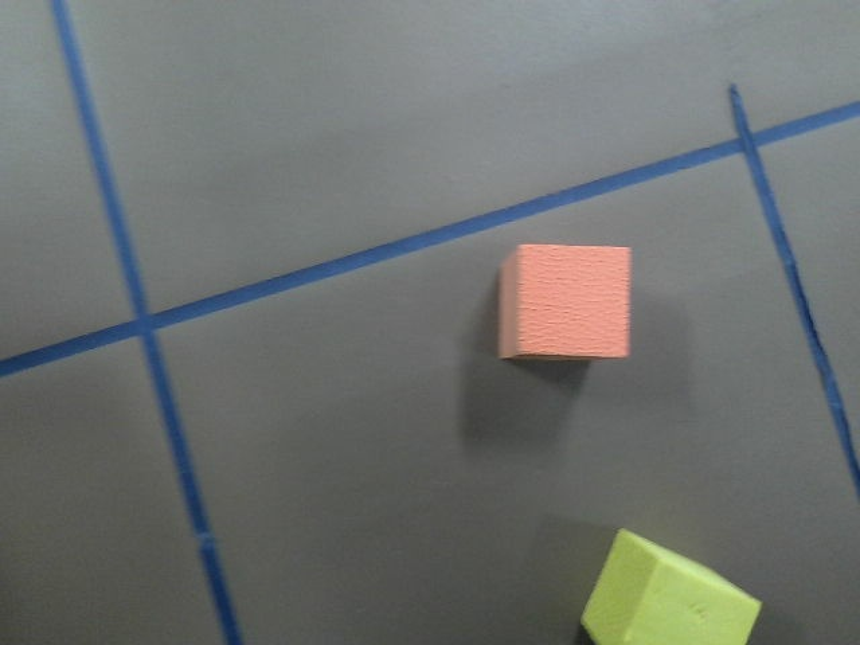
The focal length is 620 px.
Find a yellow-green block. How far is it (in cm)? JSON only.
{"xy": [672, 593], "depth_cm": 32.2}
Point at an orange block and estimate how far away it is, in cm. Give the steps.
Pixel: (565, 301)
Edges: (563, 359), (565, 246)
Size in the image = √((565 - 563)² + (359 - 246)²) = 113 px
True size ≈ 6.0 cm
Distance = focal length · true size / size in the image = 620 · 6.0 / 113 = 32.9 cm
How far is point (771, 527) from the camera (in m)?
0.393
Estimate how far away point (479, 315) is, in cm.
39.3
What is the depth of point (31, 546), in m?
0.369
